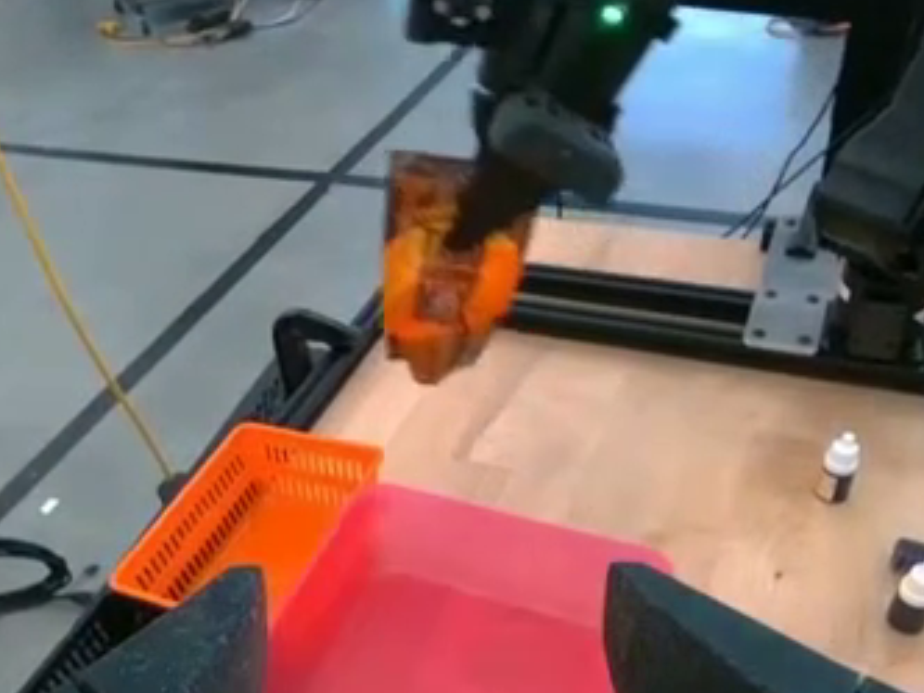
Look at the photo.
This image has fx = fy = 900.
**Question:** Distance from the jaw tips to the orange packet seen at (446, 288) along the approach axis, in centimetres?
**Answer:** around 38.2 cm

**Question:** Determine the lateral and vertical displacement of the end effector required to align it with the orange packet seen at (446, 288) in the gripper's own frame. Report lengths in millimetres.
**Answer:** 41 mm right and 34 mm down

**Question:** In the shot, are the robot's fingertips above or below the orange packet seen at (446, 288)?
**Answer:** below

